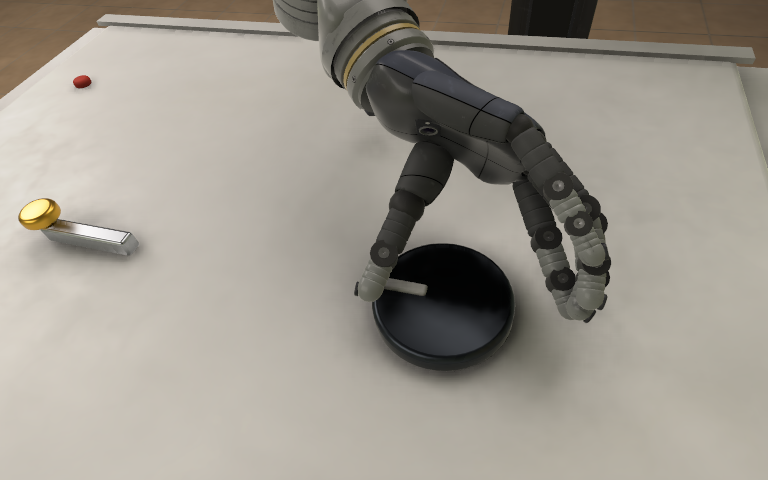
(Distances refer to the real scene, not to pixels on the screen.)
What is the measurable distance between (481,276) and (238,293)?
16.7 centimetres

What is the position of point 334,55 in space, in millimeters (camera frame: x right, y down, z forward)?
(-31, -115, 303)

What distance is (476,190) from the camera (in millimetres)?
384

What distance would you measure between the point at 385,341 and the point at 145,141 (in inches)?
12.79

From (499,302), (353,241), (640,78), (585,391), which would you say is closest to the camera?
(585,391)

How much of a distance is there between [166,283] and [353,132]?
0.677 feet

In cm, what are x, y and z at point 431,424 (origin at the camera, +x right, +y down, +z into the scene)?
(2.6, 10.2, 27.0)

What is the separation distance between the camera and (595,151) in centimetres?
40.1

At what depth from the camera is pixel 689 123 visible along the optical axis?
413mm

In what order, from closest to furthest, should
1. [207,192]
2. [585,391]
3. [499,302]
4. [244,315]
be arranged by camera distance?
[585,391], [499,302], [244,315], [207,192]

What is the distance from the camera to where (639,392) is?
10.68 inches

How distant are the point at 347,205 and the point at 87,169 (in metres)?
0.253

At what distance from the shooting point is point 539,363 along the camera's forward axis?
0.943 feet

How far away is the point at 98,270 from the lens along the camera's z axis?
14.39 inches

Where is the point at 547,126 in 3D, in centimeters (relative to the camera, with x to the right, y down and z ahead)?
(14.3, -10.0, 42.7)

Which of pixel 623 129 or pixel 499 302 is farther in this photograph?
pixel 623 129

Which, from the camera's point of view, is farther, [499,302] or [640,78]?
[640,78]

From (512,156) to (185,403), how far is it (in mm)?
238

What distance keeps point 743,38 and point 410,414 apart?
2.523 metres

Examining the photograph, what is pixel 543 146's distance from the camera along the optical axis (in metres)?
0.240

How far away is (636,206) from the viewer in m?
0.359

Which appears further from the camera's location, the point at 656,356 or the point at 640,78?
the point at 640,78

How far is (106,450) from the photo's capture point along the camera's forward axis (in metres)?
0.277
